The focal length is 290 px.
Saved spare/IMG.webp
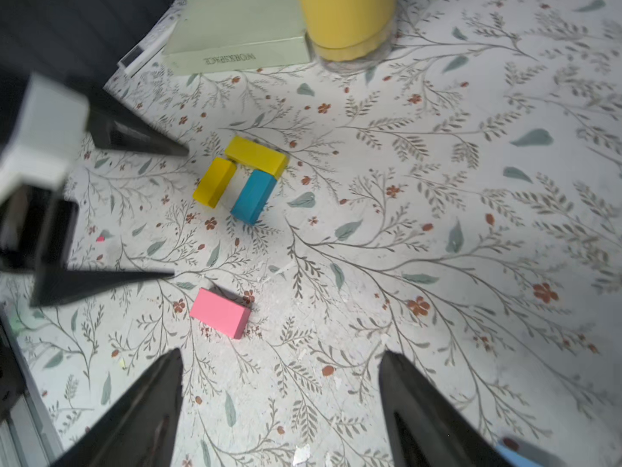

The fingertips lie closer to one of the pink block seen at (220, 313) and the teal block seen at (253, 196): the pink block.
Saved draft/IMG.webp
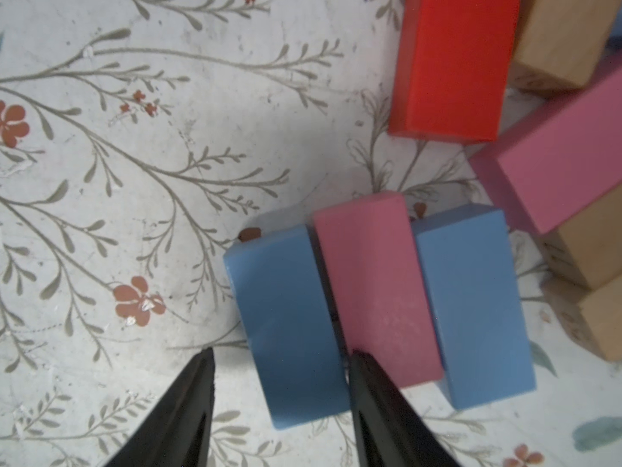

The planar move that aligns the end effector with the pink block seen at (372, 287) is three centimetres to the right and two centimetres up.
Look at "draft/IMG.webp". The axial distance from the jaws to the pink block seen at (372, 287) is one centimetre.
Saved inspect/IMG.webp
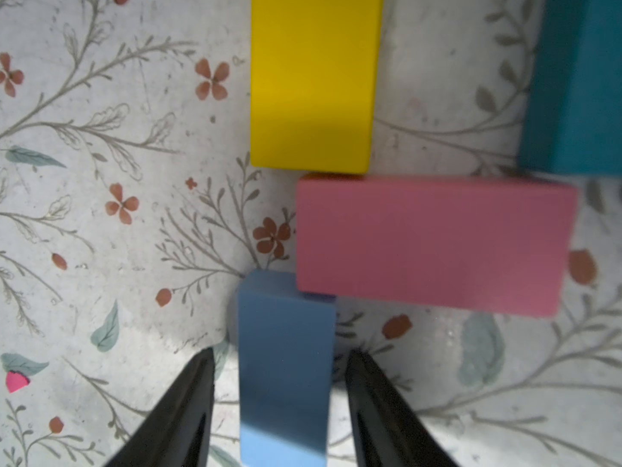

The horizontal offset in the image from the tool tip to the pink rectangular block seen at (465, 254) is four centimetres to the right.
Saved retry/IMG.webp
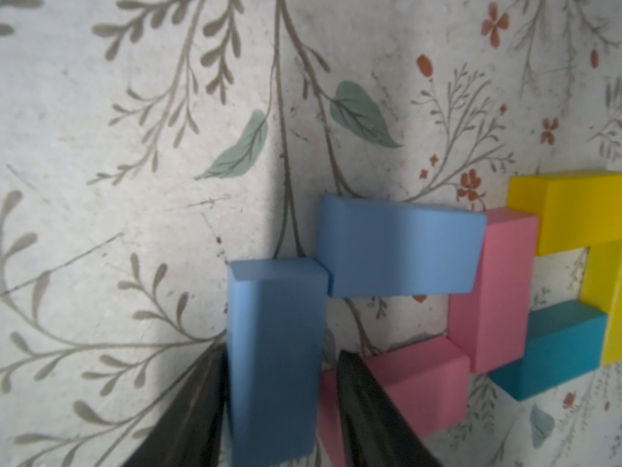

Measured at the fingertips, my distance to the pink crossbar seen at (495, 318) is nine centimetres.
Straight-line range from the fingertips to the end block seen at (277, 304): three centimetres.
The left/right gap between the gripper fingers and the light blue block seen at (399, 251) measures four centimetres to the right.
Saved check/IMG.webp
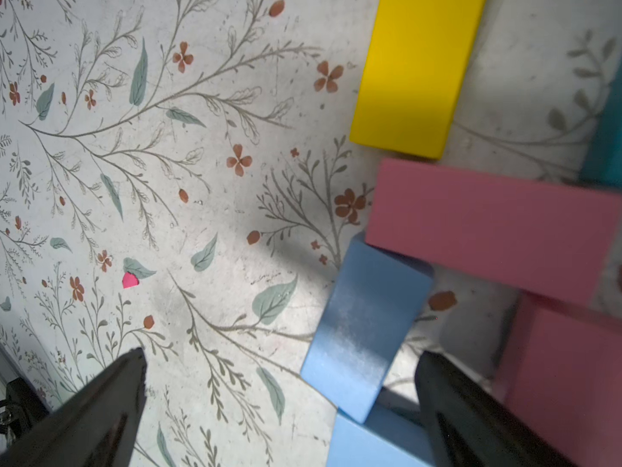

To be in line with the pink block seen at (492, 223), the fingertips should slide six centimetres to the right.
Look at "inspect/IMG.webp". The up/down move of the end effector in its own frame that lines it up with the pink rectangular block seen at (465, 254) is five centimetres up.
